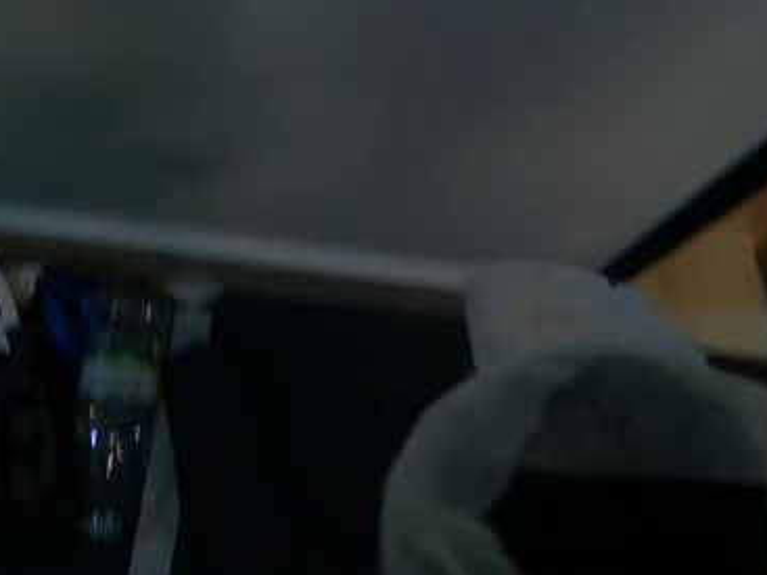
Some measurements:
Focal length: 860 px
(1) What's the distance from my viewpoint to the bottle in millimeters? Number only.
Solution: 573
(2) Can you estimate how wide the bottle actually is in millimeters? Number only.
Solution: 46
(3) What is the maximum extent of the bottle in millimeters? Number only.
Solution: 172
